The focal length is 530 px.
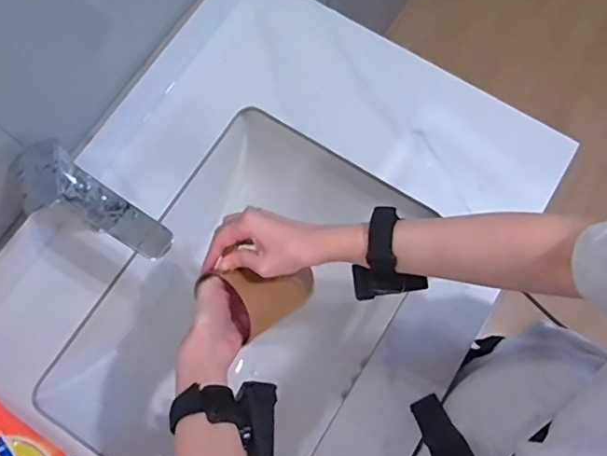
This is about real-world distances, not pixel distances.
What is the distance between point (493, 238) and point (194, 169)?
1.350 ft

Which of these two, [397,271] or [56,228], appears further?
[56,228]

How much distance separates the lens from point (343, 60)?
719mm

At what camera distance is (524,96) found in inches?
80.53

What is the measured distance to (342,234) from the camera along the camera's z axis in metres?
0.500

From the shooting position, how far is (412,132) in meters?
0.686

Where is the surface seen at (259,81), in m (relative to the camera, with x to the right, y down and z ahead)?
(-0.058, -0.195, 0.702)

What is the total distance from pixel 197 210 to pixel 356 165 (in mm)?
251

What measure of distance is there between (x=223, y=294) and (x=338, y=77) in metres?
0.347

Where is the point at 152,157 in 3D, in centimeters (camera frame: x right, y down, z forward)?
(-19.4, -9.2, 68.3)

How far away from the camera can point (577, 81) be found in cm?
197.1

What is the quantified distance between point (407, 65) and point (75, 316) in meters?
0.544

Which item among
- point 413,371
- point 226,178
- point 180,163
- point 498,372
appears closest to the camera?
point 498,372

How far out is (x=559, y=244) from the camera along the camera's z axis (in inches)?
15.90

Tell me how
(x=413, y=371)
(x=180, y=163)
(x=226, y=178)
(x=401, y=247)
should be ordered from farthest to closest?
1. (x=226, y=178)
2. (x=180, y=163)
3. (x=413, y=371)
4. (x=401, y=247)

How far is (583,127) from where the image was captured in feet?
6.699

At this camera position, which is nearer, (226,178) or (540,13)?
(226,178)

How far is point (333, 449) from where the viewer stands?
576 millimetres

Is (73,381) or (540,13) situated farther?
(540,13)

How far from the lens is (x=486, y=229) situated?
0.435 meters

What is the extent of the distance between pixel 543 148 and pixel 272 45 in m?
0.385

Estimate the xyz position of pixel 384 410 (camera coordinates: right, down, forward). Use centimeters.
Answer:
(9.2, 20.6, 59.1)

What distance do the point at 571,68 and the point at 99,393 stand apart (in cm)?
197.3
